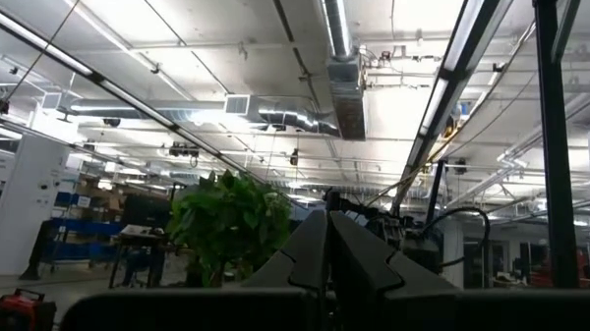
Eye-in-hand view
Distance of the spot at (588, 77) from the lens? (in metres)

Close to 2.88 m.

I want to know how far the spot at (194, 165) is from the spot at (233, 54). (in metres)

roughly 2.73 m

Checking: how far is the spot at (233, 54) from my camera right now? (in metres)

Estimated at 3.39 m.

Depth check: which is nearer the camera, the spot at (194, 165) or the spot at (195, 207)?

I'd say the spot at (195, 207).

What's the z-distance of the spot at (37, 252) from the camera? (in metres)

It's roughly 4.49 m from the lens.

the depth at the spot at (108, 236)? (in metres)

I'd estimate 5.12 m.

